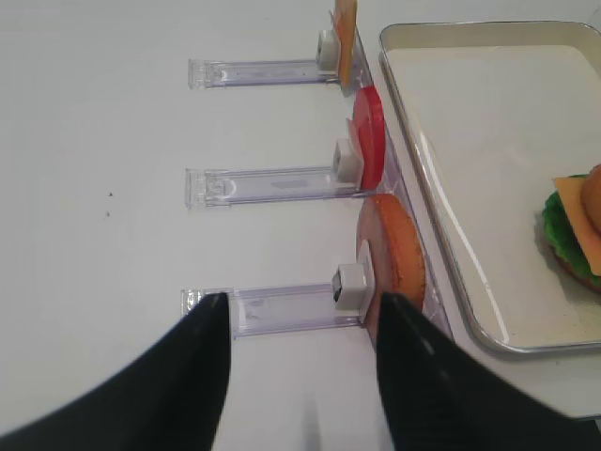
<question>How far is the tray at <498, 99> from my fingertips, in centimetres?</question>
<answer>42.0 centimetres</answer>
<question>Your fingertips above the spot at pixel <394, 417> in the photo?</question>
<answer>yes</answer>
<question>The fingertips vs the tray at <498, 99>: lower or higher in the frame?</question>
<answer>lower</answer>
